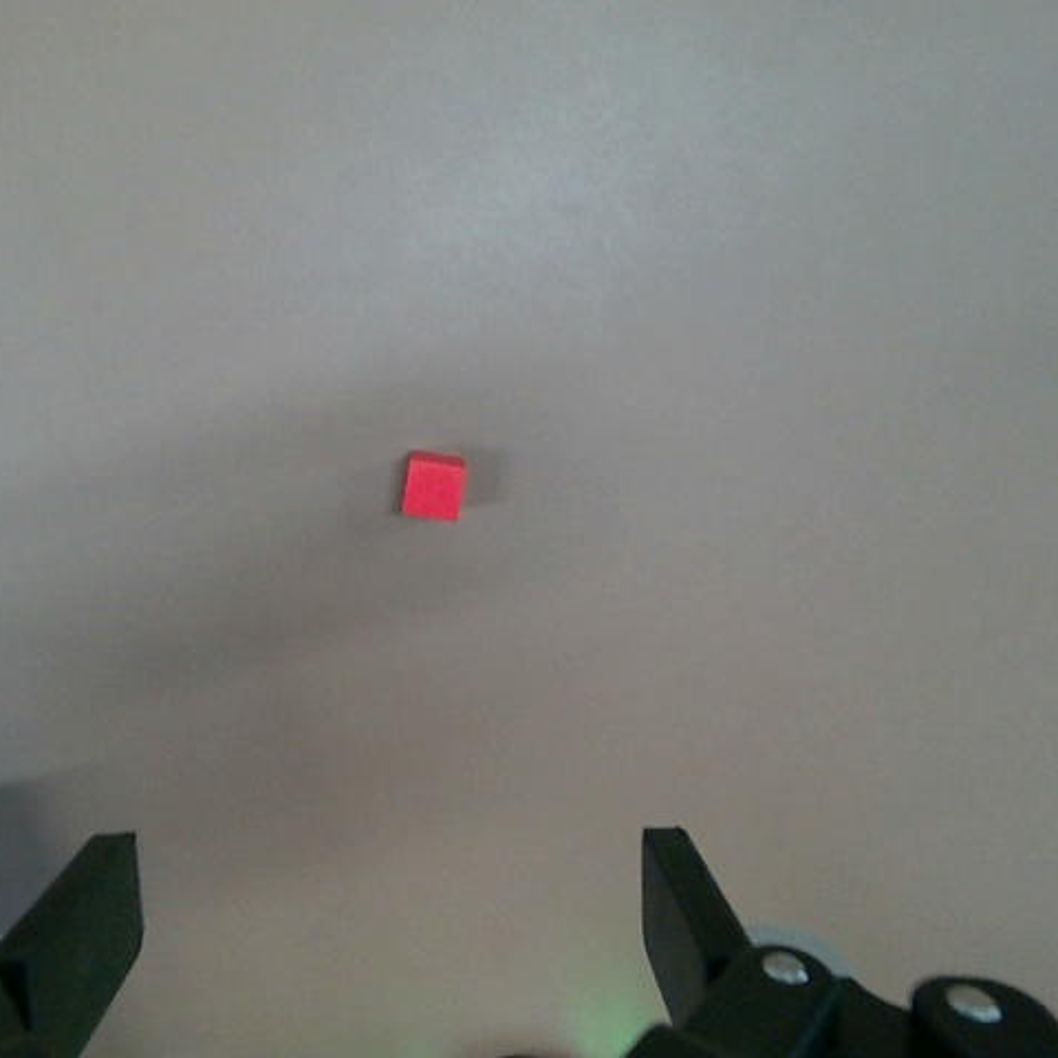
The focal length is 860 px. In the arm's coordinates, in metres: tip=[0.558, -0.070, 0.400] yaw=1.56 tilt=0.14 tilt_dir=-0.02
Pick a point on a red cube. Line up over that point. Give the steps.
Red cube: pixel (435, 486)
Spot straight below the gripper: (424, 470)
Gap right in the image ≈ 0.006 m
Gap up in the image ≈ -0.011 m
Image right, in the arm's axes = (cos(yaw), sin(yaw)) = (cos(1.56), sin(1.56)) = (0.011, 1.000)
Image up, in the arm's axes = (-sin(yaw), cos(yaw)) = (-1.000, 0.011)
Move = gap right × image right + gap up × image up = 0.006 × (0.011, 1.000) + (-0.011) × (-1.000, 0.011) = (0.011, 0.006) m
New position = tip + move = (0.558, -0.070) + (0.011, 0.006) = (0.569, -0.064) m
Distance to move = √(0.011² + 0.006²) = 0.013 m
Lined up before the move (within 0.02 m)? 0.013 < 0.02, so yes
